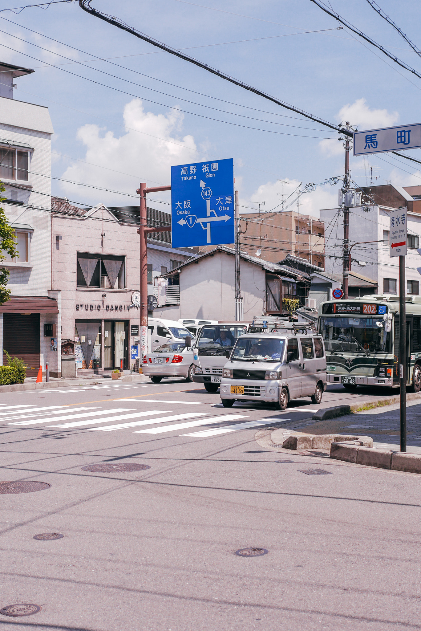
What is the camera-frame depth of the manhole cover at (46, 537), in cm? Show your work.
Opposite edges: (33, 537), (63, 535)
Real size across the line of sight: about 27.0 cm
Size in the image = sqrt((63 - 33)^2 + (537 - 535)^2) = 30 px
Focal length: about 630 px
Distance from the camera = focal length * real size / size in the image = 630 * 27.0 / 30 = 567.0 cm
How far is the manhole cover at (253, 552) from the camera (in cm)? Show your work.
Opposite edges: (235, 552), (268, 551)
Real size across the line of sight: about 27.4 cm
Size in the image = sqrt((268 - 235)^2 + (552 - 551)^2) = 33 px
Distance from the camera = focal length * real size / size in the image = 630 * 27.4 / 33 = 523.1 cm
